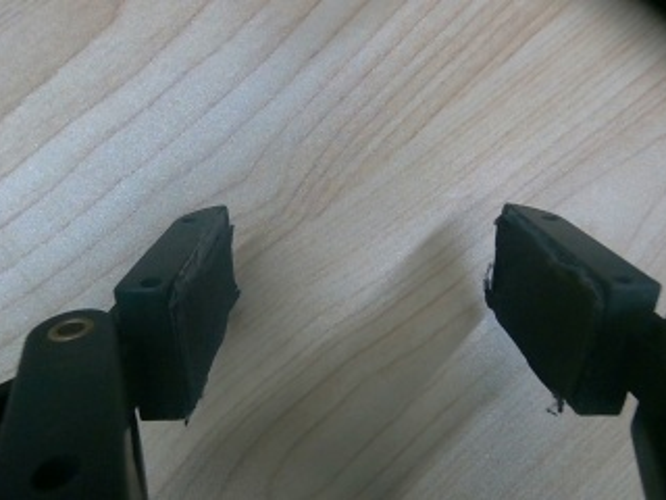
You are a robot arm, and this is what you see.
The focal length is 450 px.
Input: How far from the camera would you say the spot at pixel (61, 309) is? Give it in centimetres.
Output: About 10.5 centimetres
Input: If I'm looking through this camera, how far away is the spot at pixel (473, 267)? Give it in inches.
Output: About 4.4 inches
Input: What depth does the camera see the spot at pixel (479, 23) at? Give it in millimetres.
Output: About 122 millimetres
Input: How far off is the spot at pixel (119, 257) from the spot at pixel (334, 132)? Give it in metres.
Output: About 0.061 metres
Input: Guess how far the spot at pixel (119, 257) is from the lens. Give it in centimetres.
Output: About 10.8 centimetres
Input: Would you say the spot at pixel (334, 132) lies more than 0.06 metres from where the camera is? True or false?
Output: True
